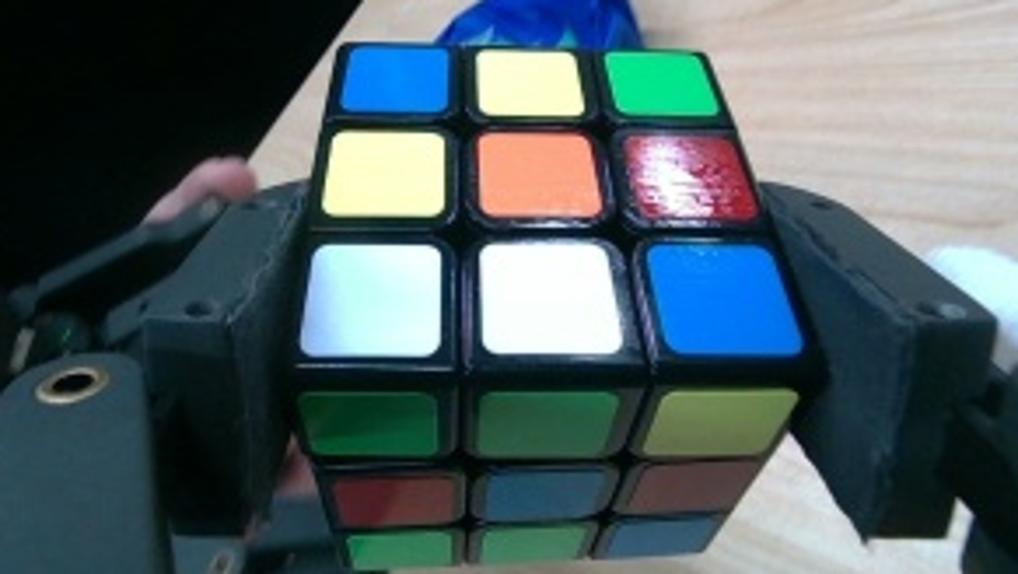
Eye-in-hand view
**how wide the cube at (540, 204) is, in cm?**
It measures about 5.6 centimeters.

